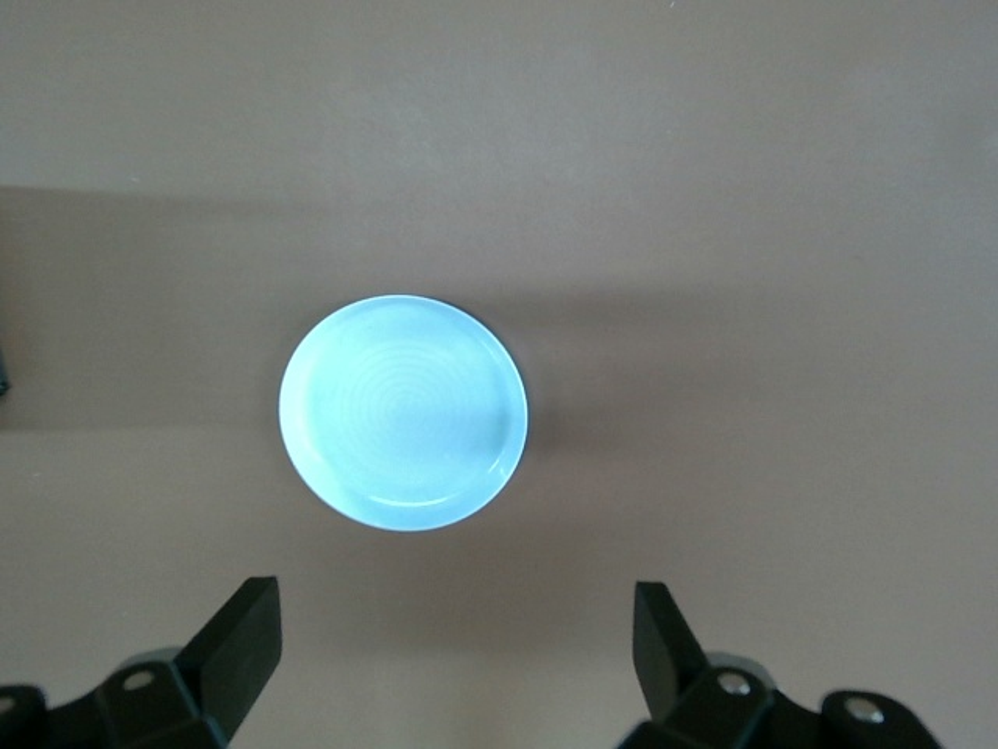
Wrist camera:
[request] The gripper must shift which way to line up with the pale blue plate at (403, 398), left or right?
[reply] left
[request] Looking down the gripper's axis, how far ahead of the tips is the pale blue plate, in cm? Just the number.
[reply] 30
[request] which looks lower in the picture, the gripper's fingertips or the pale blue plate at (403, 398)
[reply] the gripper's fingertips
